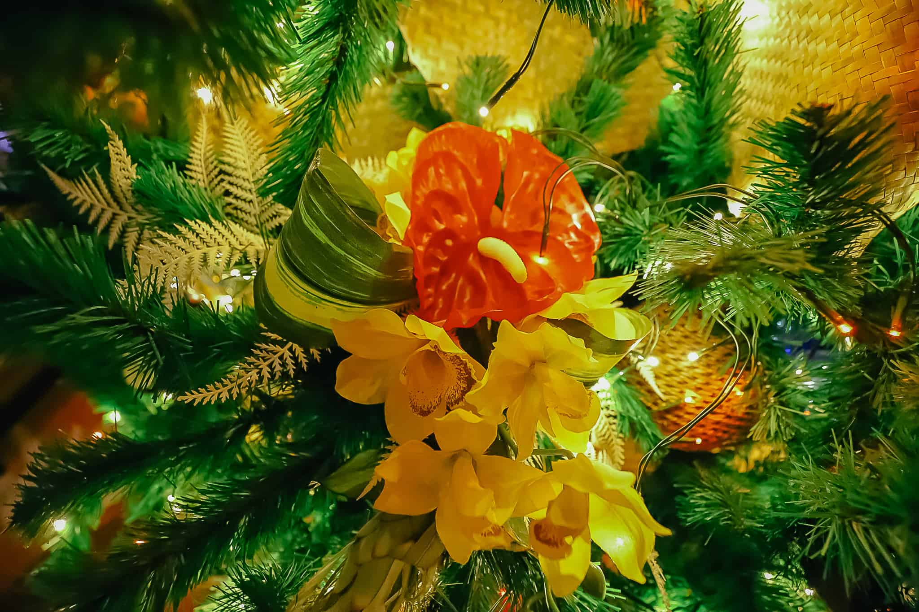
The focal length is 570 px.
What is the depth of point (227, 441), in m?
0.46
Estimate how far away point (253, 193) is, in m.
0.44
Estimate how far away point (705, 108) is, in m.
0.50
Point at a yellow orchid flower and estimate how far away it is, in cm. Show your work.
Pixel: (461, 485)
Endpoints: (378, 465), (544, 505)
Size in pixels = √((544 − 378)² + (505 − 465)²) = 171 px
True size ≈ 8.8 cm
Depth = focal length × true size ÷ size in pixels = 570 × 8.8 ÷ 171 = 29.3 cm
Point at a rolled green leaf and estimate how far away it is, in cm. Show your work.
Pixel: (330, 259)
Endpoints: (306, 345), (354, 172)
Size in pixels = √((354 − 306)² + (345 − 172)²) = 180 px
True size ≈ 10.5 cm
Depth = focal length × true size ÷ size in pixels = 570 × 10.5 ÷ 180 = 33.2 cm
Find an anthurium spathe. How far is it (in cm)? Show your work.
Pixel: (494, 226)
Endpoints: (454, 123), (527, 314)
Size in pixels = √((527 − 454)² + (314 − 123)²) = 204 px
True size ≈ 12.8 cm
Depth = focal length × true size ÷ size in pixels = 570 × 12.8 ÷ 204 = 35.8 cm
